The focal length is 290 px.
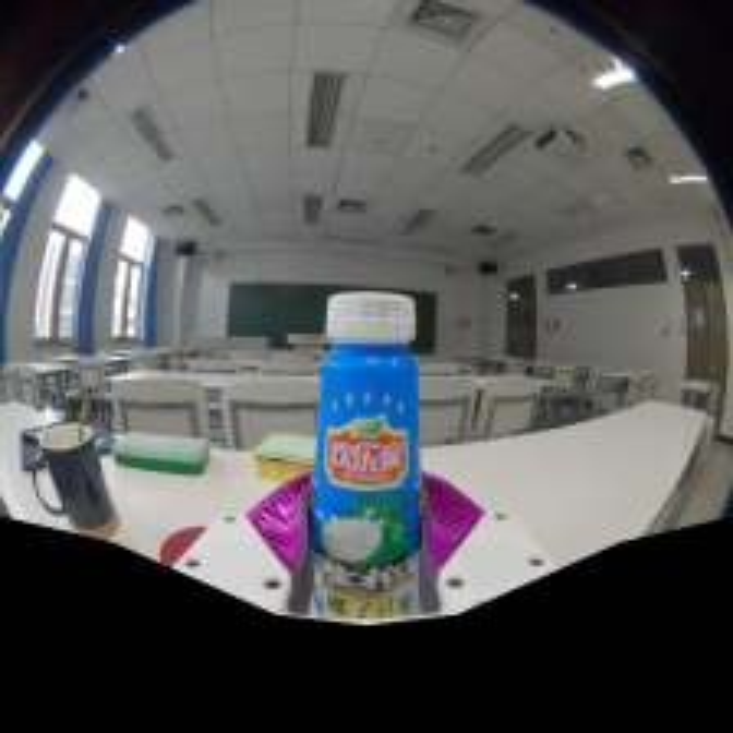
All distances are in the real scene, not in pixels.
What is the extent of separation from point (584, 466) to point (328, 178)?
379.2 cm

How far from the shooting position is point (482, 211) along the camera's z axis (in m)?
3.749

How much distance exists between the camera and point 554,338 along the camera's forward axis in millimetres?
5073

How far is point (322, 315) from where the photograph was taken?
6116 millimetres

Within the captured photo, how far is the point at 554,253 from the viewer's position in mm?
4760

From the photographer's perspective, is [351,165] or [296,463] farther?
[351,165]

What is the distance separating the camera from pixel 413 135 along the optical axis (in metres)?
2.108

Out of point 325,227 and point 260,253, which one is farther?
point 260,253

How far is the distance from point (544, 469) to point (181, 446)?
54.8 cm

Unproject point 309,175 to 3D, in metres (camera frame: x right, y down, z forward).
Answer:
(-0.711, -2.351, 2.919)

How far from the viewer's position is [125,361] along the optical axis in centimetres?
196.6

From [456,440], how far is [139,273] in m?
5.934

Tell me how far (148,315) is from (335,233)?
406.4 cm

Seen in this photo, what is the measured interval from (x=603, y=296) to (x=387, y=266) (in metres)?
4.779

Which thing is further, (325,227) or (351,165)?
(325,227)

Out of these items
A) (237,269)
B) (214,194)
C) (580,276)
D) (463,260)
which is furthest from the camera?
(463,260)

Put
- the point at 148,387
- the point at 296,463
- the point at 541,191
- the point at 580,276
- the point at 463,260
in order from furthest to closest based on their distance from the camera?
the point at 463,260 > the point at 580,276 > the point at 541,191 > the point at 148,387 > the point at 296,463

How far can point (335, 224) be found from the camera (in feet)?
15.244

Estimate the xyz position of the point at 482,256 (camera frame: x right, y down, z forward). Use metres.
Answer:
(2.812, -2.634, 6.211)

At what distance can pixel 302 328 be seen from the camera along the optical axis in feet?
19.819

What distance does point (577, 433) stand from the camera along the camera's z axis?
1.660 feet

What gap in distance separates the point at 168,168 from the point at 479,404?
388.2 cm

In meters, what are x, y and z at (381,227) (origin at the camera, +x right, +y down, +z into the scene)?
(0.265, -2.528, 4.829)
